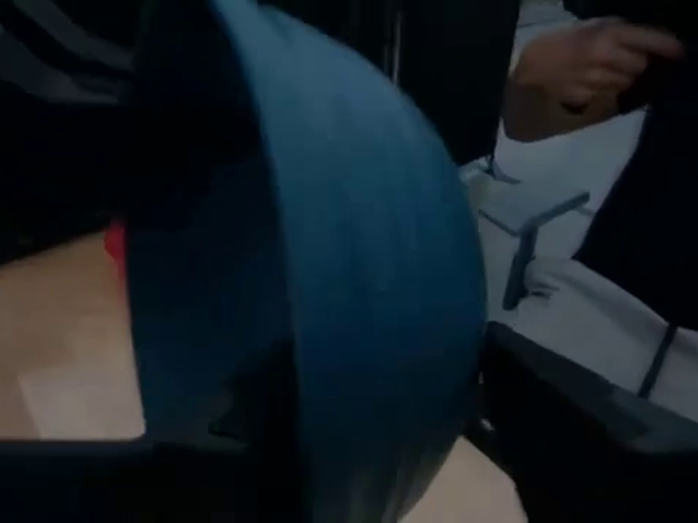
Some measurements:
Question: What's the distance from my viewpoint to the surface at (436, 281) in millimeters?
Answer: 88

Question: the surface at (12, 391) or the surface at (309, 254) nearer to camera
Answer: surface at (309, 254)

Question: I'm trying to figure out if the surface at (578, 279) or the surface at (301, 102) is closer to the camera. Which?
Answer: surface at (301, 102)

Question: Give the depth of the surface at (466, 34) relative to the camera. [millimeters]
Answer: 1819

